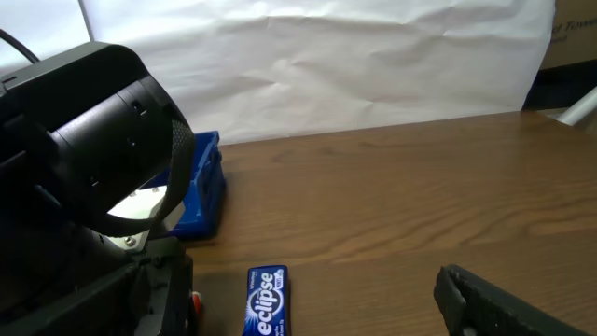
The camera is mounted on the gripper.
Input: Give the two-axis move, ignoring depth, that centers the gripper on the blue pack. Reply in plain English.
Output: 2.8 centimeters left and 14.9 centimeters down should do it.
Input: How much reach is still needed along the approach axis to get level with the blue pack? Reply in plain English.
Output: 11.5 centimeters.
